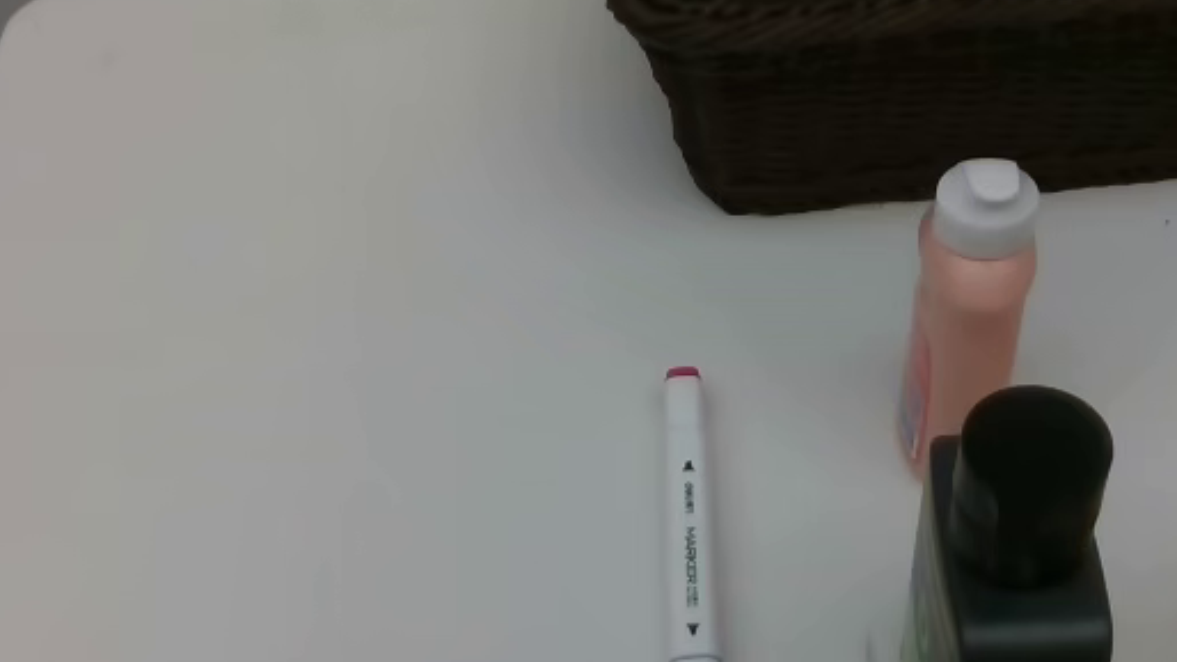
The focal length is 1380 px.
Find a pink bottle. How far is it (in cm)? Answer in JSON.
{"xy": [972, 308], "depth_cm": 38.8}
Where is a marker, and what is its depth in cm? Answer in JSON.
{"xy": [690, 578], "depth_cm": 41.6}
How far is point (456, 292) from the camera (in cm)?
51.1
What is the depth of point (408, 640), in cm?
42.2
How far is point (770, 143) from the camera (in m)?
0.493
